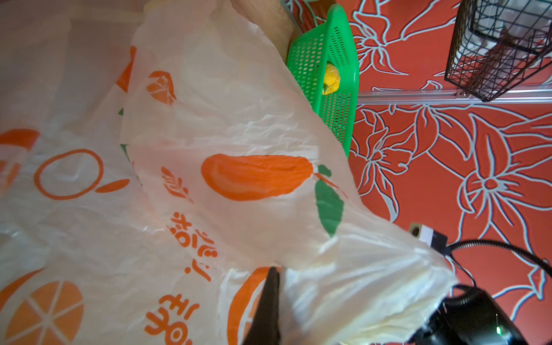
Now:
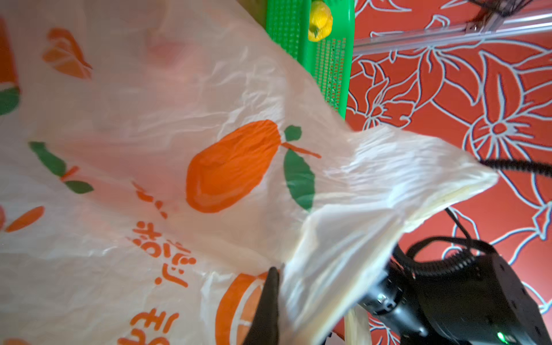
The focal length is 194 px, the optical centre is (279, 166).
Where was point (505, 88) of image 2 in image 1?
[494, 148]
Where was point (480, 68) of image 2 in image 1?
[470, 128]
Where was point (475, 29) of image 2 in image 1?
[464, 95]
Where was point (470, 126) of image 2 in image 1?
[464, 179]
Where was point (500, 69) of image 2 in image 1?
[488, 130]
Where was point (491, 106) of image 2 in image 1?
[482, 163]
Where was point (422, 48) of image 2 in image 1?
[418, 105]
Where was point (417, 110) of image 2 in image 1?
[415, 159]
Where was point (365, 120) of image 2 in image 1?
[366, 163]
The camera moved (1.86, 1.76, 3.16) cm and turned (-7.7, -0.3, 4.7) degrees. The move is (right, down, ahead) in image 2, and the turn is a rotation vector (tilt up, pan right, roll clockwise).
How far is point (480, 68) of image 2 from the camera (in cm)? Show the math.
Same point in image 1: (470, 128)
Lens distortion: small, but non-square pixels can throw off triangulation
Depth ~ 52.1 cm
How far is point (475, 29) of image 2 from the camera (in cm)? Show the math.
Same point in image 1: (464, 95)
Lens distortion: small, but non-square pixels can throw off triangulation
Depth ~ 50.4 cm
